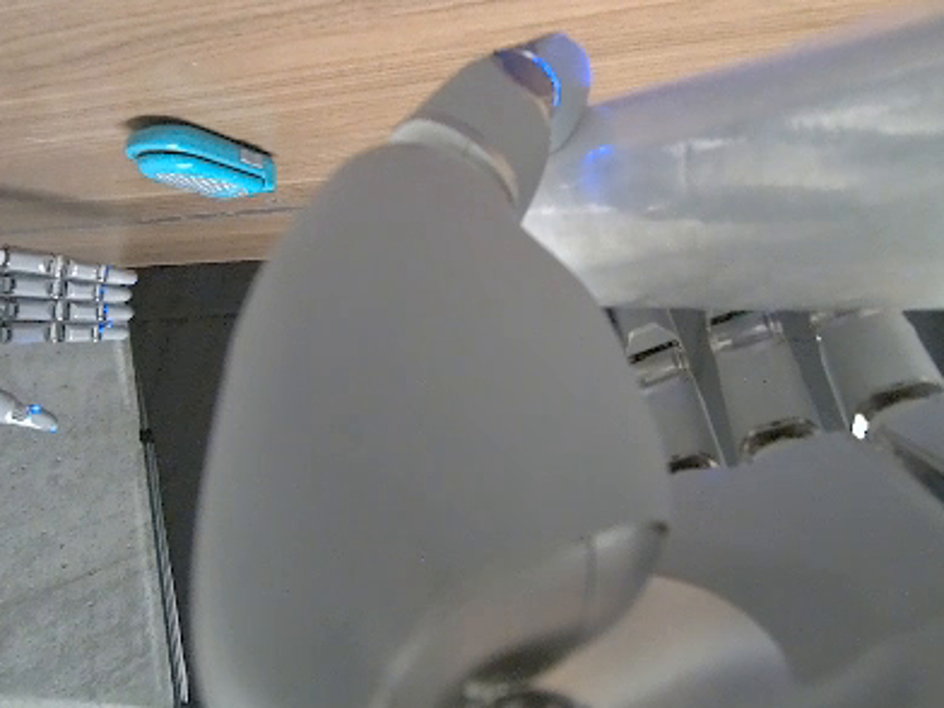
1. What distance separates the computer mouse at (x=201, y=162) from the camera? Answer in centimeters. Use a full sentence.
Measured from the camera, the computer mouse at (x=201, y=162) is 36cm away.
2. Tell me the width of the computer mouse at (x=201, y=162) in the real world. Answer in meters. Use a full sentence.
The span of the computer mouse at (x=201, y=162) from edge to edge is 0.04m.
